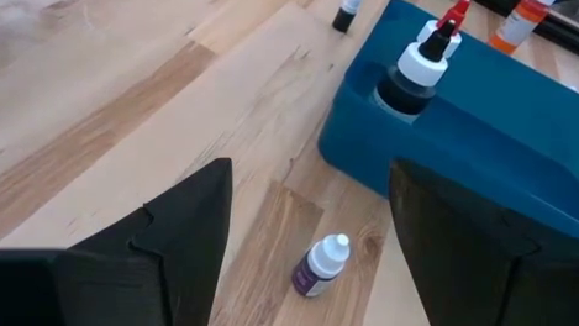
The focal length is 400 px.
Relative to the end effector, the small bottle at (321, 264) falls on the right.
For the arm to point straight at the small bottle at (321, 264), its up/down shift in the gripper's own frame is nine centimetres down.
Compared with the fingertips, the blue bin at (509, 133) sits off to the side by twenty-two centimetres right.
